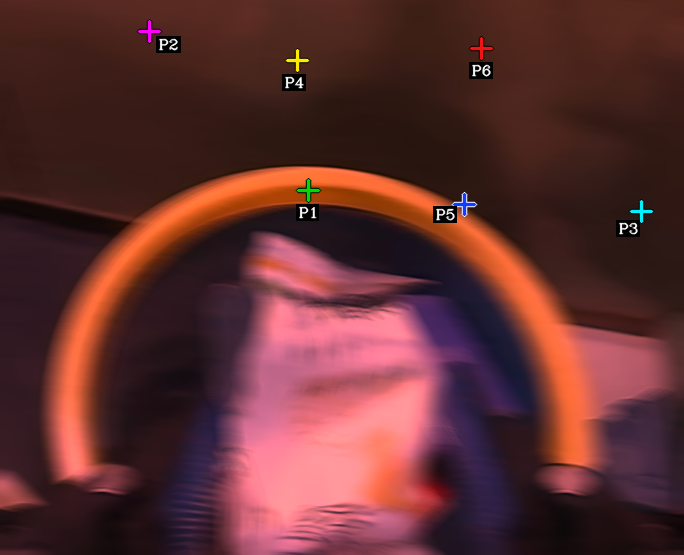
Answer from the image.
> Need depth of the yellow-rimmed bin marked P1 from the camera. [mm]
266
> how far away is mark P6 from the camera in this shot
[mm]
548
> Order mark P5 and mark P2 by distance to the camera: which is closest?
mark P2
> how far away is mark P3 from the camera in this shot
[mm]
749
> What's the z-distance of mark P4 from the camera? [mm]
588
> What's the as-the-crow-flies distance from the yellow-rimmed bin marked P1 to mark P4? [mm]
384
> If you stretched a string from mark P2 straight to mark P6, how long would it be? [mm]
385
